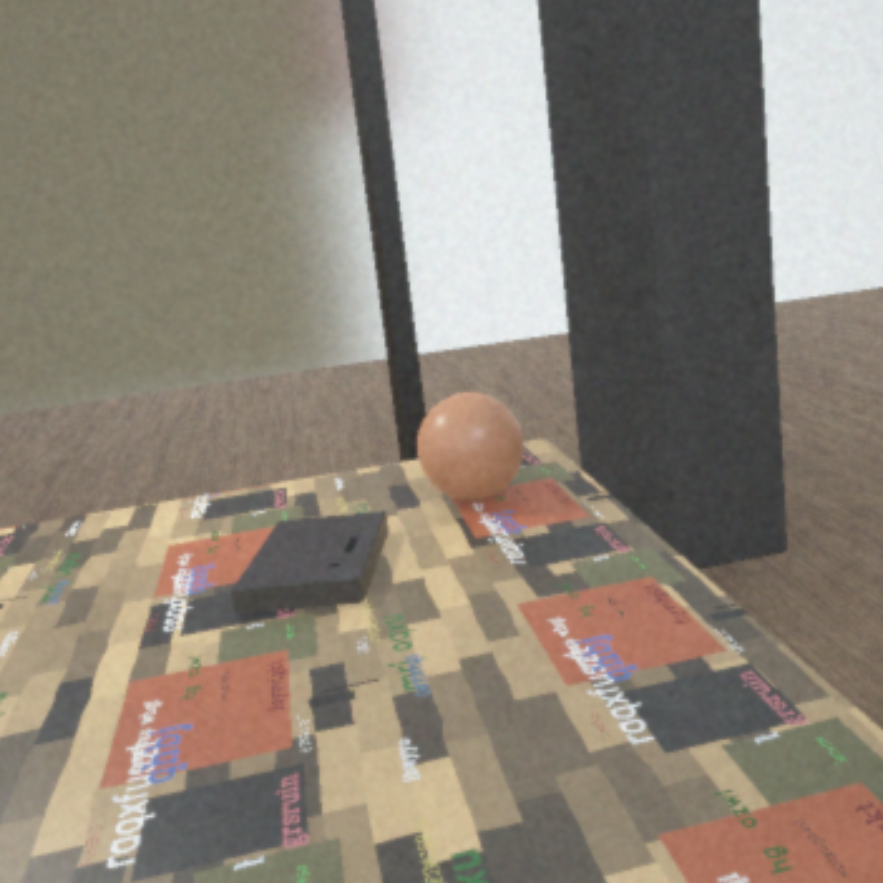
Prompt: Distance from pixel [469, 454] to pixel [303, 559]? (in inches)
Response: about 4.7 inches

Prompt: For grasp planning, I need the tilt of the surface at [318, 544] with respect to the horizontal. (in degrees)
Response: about 0 deg

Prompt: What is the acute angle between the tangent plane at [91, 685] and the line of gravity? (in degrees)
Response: about 90 deg

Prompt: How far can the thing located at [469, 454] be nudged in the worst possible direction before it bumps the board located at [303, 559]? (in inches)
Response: about 1.5 inches

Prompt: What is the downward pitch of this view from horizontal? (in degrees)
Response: about 15 deg

